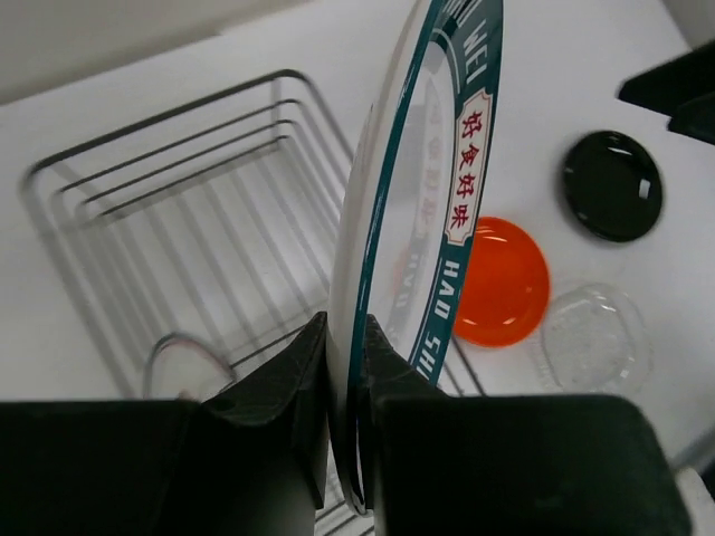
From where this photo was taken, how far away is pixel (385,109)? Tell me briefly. 9.9 cm.
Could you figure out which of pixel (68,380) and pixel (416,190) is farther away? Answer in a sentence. That would be pixel (68,380).
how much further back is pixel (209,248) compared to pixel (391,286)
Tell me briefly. Estimated 25.0 cm.
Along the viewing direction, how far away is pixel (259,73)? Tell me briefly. Somewhere near 50.3 cm.
